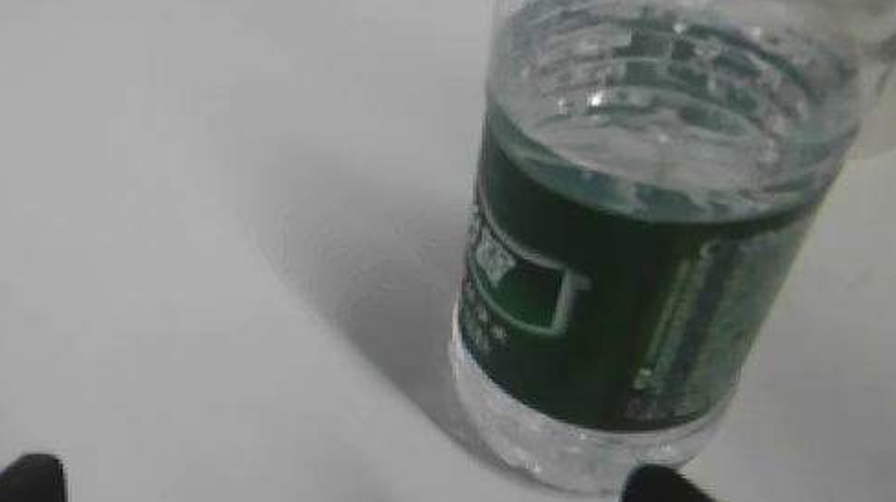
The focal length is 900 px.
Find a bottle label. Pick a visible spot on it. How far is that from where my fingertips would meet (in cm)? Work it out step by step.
Where the fingertips would meet: pixel (349, 500), depth ≈ 12.0 cm
Bottle label: pixel (617, 320), depth ≈ 14.5 cm
Ahead = object depth - fingertip depth = 14.5 - 12.0 = 2.5 cm
Right of the fingertips ≈ 4.3 cm
Down from the fingertips ≈ -2.2 cm
Distance = √(ahead² + right² + down²) = √(2.5² + 4.3² + (-2.2)²) = 5.4 cm
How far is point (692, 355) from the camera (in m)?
0.151
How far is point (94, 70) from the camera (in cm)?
29.9
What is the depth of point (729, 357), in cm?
15.6
